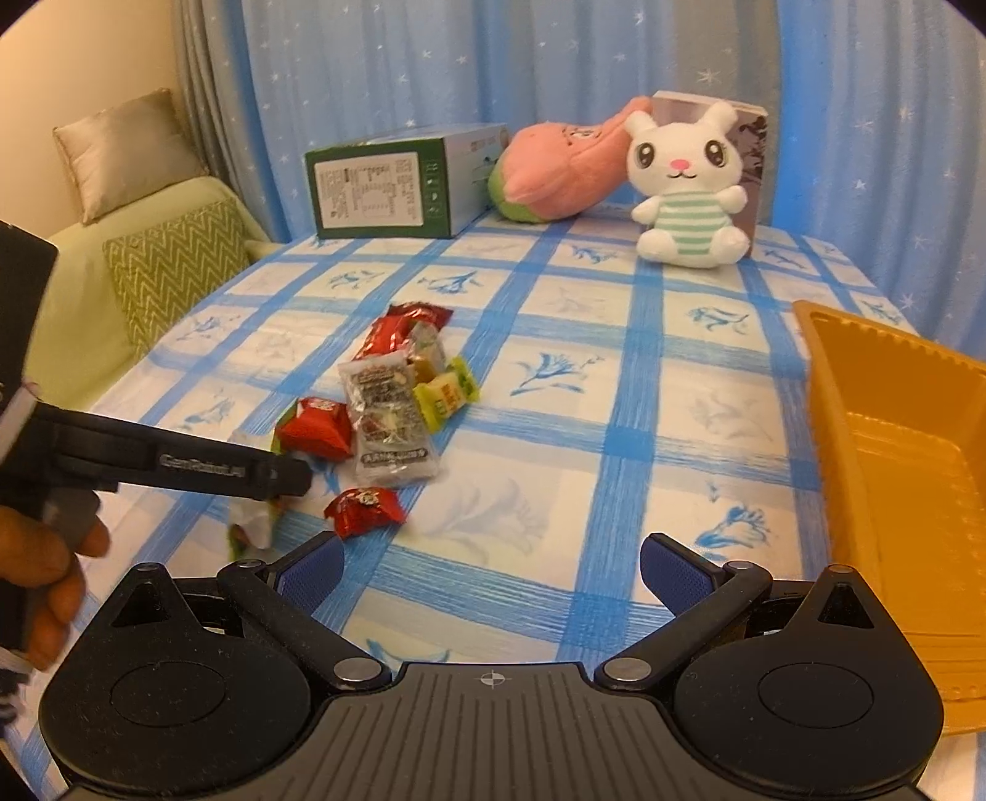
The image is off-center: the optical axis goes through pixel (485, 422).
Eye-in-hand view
1. Relative to the camera, what is the 3D location of the small red packet? Give three values in cm along the axes x right, y down, z forward.
(-6.0, 4.0, 21.9)
2. Suppose the camera sits at the origin with axes x right, y down, z forward. Where, in cm, is the yellow-green candy?
(-2.7, -2.0, 27.7)
